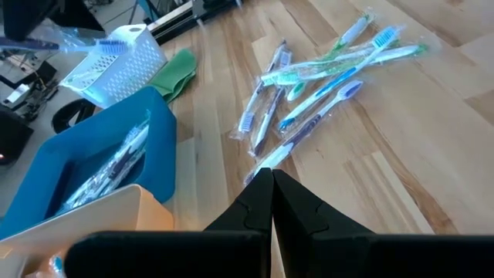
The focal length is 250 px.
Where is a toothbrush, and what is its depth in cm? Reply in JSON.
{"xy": [347, 92], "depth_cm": 29.9}
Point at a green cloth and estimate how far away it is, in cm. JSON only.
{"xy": [170, 80], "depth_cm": 49.8}
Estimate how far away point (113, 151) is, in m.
0.457
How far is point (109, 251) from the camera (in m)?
0.034
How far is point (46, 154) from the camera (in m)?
0.444
